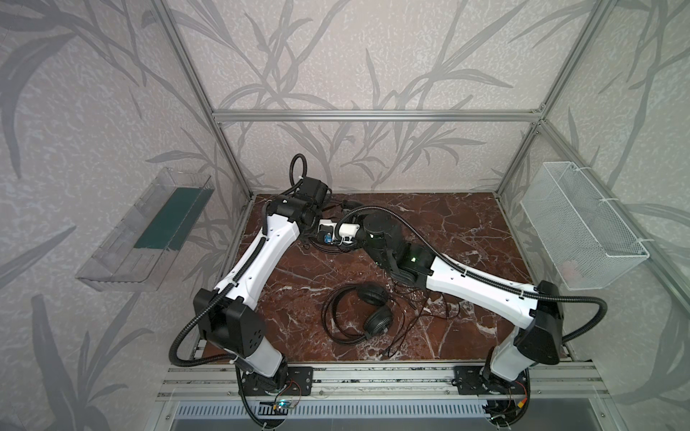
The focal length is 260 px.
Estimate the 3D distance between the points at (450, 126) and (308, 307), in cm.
85.3
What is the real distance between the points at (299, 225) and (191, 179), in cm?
57.2
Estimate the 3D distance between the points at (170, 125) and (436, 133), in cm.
90.7
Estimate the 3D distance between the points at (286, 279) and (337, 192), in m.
0.47
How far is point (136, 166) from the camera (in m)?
0.67
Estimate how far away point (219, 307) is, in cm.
47.3
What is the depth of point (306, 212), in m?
0.56
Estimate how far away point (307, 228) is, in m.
0.62
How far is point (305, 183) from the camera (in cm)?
62.8
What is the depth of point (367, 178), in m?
1.22
